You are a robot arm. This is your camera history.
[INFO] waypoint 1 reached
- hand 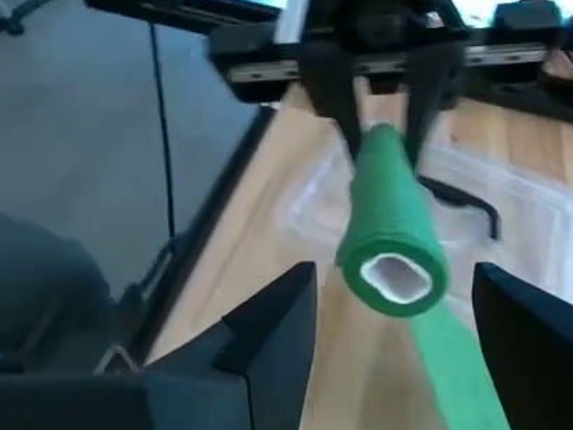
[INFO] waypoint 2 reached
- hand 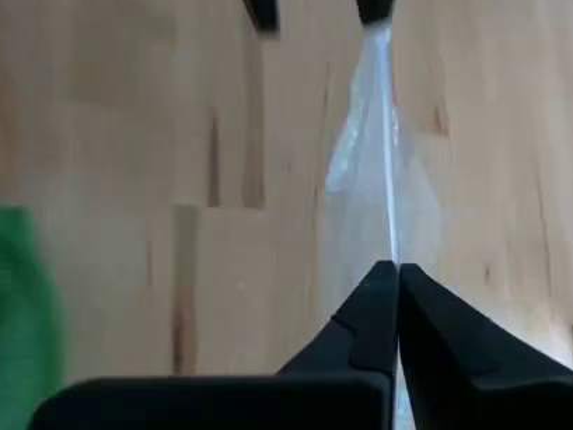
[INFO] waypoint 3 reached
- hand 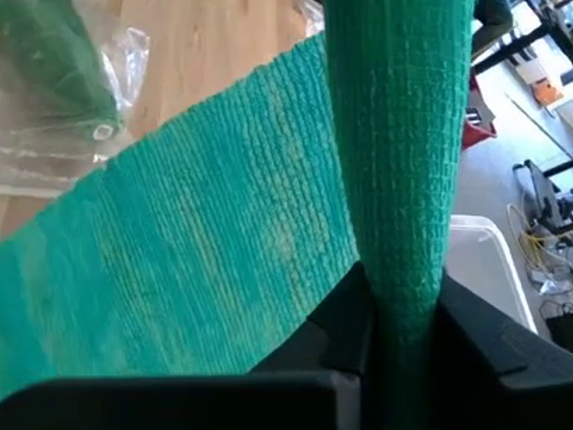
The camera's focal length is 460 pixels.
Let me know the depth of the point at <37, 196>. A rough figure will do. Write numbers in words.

thirty-two centimetres

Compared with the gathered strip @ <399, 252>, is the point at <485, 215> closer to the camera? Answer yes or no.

no

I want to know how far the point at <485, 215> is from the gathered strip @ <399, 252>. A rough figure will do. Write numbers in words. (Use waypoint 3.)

three hundred one centimetres

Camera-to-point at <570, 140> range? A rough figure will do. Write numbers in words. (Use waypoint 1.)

forty-eight centimetres

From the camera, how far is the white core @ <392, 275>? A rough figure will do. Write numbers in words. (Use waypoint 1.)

fourteen centimetres

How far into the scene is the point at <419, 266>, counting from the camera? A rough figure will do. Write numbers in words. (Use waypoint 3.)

eight centimetres

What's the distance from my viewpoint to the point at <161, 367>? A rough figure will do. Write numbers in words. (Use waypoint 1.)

six centimetres

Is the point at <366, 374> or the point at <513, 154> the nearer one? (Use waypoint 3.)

the point at <366, 374>

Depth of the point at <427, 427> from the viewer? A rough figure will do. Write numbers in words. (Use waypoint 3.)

eight centimetres

